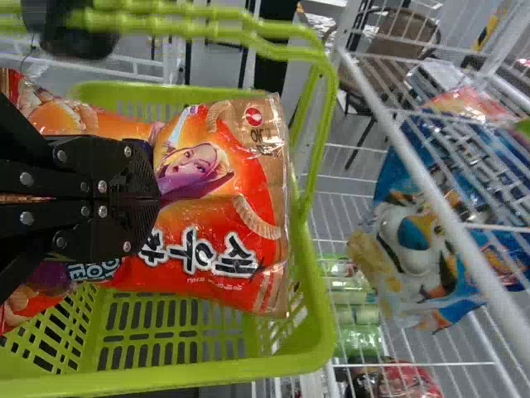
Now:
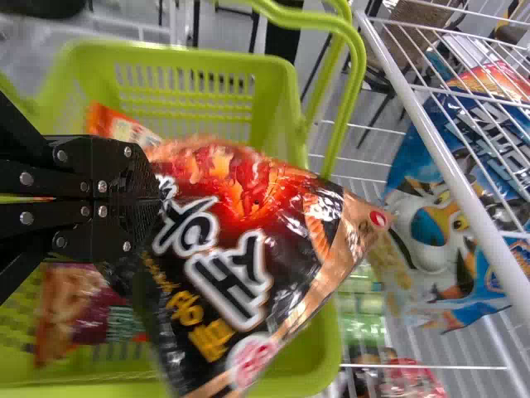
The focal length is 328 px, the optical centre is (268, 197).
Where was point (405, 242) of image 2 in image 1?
[393, 248]
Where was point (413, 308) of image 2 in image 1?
[404, 310]
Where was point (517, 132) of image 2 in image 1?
[482, 146]
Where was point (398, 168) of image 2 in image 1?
[384, 183]
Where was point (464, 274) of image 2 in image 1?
[447, 273]
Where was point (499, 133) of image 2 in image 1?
[467, 147]
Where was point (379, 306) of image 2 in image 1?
[375, 316]
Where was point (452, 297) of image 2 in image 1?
[438, 295]
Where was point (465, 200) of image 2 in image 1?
[433, 200]
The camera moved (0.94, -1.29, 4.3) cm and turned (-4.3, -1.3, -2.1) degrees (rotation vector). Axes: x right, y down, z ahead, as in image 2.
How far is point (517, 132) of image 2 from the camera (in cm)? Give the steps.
Match in image 1: (482, 146)
Lens distortion: small
Corrected for the turn = (482, 146) rotated by (4.3, 1.3, 2.1) degrees = (498, 128)
Shift in x = 498 − 517 = -19 px
Pixels from centre = 498 − 268 = 230 px
Depth = (focal length × move right − pixels from centre × move ahead) ÷ shift = (328 × 0.94 − 230 × 4.3) ÷ (-19) = (308.32 − 989) ÷ (-19) = -680.68 ÷ (-19) = 35.8 cm
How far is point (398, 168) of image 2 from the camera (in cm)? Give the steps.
Match in image 1: (384, 183)
Lens distortion: small
Corrected for the turn = (384, 183) rotated by (4.3, 1.3, 2.1) degrees = (394, 162)
Shift in y = 162 − 168 = -6 px, too small to triangulate
Depth ≈ 47.7 cm
